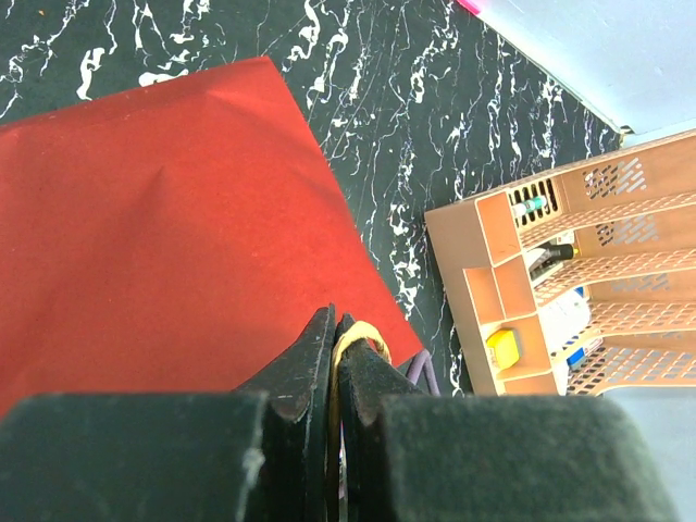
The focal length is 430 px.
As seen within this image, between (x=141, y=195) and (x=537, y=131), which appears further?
(x=537, y=131)

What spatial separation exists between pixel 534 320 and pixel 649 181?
0.950 feet

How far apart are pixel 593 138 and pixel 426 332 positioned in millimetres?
574

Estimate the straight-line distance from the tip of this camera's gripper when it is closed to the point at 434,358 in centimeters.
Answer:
44.4

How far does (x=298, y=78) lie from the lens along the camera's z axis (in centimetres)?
48.5

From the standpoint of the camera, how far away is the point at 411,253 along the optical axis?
0.554 metres

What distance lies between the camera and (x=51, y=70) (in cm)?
35.7

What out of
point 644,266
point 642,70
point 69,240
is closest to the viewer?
point 69,240

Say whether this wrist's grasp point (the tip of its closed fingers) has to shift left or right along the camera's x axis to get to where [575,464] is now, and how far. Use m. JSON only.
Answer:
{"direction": "right", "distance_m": 0.018}

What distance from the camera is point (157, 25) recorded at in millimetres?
406

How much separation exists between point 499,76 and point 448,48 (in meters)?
0.115

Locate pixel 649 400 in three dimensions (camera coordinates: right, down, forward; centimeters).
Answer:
(55.4, 24.5, 75.2)

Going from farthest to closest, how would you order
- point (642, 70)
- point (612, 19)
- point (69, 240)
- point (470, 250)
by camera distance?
point (642, 70) → point (612, 19) → point (470, 250) → point (69, 240)

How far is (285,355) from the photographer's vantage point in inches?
3.99

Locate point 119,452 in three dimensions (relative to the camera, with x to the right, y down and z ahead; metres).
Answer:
(-0.016, 0.014, 0.030)

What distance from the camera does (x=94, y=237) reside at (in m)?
0.230

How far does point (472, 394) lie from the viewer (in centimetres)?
59.4

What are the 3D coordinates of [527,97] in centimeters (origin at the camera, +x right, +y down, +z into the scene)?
(32.0, -28.3, 71.9)

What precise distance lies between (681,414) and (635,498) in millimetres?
915

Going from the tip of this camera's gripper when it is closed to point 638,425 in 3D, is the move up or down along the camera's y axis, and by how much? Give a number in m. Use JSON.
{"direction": "down", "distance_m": 0.273}

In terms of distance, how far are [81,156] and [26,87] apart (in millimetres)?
176

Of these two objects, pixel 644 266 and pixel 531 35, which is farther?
pixel 531 35

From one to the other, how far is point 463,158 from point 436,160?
0.056 m

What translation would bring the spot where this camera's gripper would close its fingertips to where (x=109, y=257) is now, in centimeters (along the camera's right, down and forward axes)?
(-12.3, -2.2, 8.0)

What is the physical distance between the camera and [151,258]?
0.768 feet

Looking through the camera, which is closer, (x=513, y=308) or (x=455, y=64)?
(x=513, y=308)

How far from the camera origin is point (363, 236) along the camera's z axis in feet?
1.695
